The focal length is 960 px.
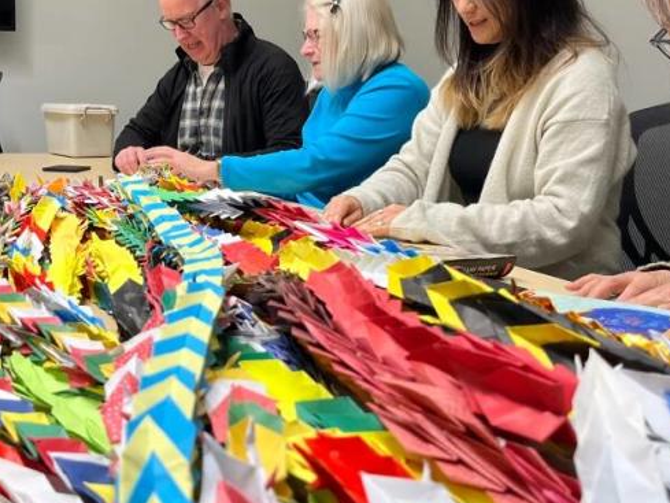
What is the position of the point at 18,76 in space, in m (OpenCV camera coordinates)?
(-1.58, -0.88, 4.65)

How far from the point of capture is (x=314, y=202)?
2630 millimetres

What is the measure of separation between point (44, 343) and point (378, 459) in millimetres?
378

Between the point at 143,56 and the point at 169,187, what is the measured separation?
3.51 meters

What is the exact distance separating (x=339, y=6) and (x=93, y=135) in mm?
1515

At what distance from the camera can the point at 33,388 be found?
70 centimetres

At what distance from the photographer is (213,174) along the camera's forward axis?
2720 mm

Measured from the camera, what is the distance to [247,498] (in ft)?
1.47

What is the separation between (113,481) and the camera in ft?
1.85

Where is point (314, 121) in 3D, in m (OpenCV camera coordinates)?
(-0.07, -0.41, 3.04)

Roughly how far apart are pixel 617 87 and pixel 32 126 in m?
3.47

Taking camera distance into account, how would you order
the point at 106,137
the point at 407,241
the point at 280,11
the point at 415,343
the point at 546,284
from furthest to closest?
the point at 280,11 → the point at 106,137 → the point at 407,241 → the point at 546,284 → the point at 415,343

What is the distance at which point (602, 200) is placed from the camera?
191 cm

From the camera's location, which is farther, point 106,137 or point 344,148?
point 106,137

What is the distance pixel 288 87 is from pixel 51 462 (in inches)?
110

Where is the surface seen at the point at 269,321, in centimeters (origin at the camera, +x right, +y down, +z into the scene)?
(-5, 6, 77)

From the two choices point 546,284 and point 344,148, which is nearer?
point 546,284

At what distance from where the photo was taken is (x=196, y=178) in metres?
2.69

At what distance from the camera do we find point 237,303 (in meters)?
0.78

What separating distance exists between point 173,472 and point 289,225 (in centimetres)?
80

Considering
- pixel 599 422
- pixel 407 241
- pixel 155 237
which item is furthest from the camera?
pixel 407 241

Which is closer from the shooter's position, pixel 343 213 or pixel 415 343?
pixel 415 343

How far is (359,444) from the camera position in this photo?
532mm
